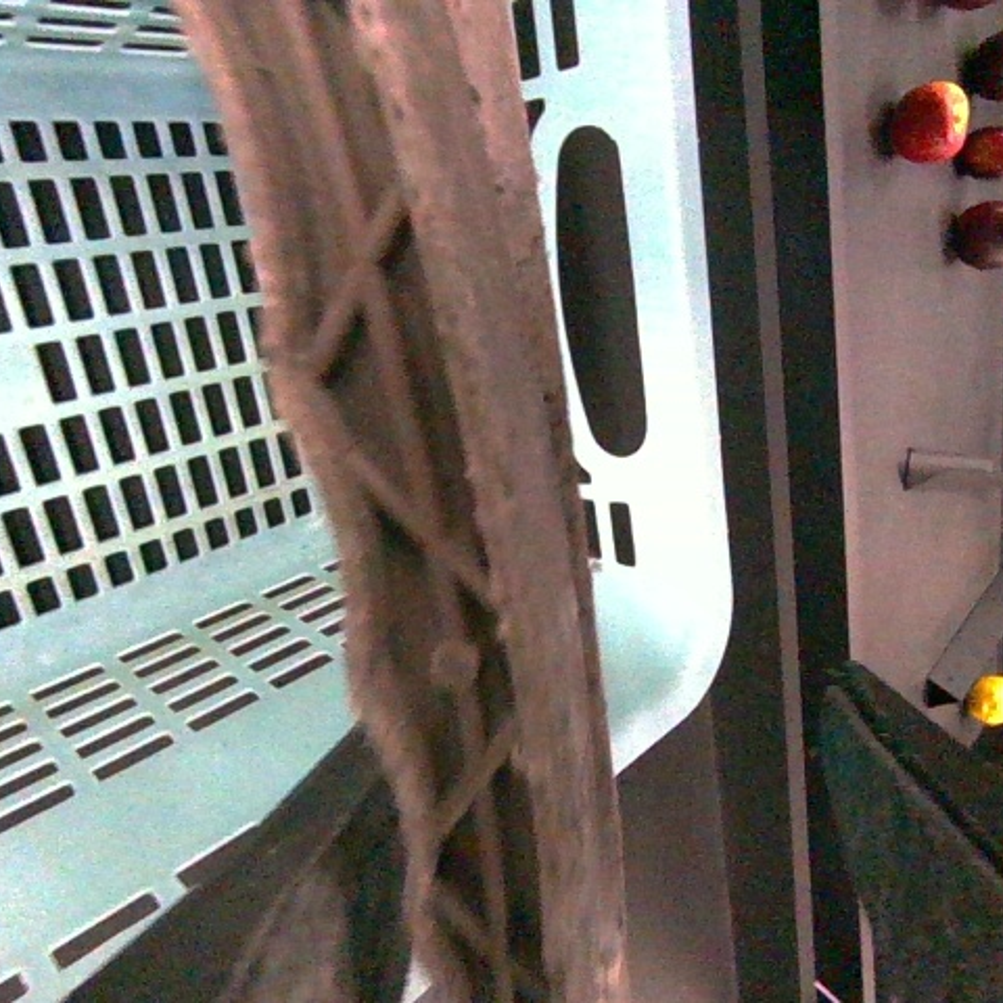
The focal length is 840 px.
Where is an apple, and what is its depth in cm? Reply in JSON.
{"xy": [926, 130], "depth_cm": 79.3}
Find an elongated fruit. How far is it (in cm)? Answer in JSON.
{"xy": [995, 235], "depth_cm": 95.6}
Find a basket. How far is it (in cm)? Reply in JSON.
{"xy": [118, 586], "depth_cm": 31.6}
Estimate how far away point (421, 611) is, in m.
0.071
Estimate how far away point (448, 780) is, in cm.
7.3
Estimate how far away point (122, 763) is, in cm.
25.3
